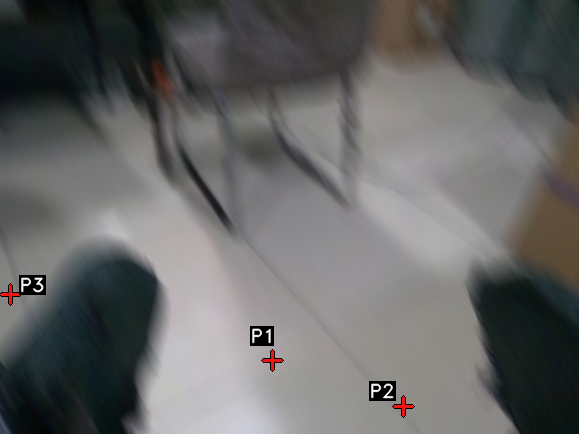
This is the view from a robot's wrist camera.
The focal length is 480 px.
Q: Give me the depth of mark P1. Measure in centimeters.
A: 98.2
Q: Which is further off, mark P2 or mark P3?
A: mark P3
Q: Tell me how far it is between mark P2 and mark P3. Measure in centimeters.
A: 90.0
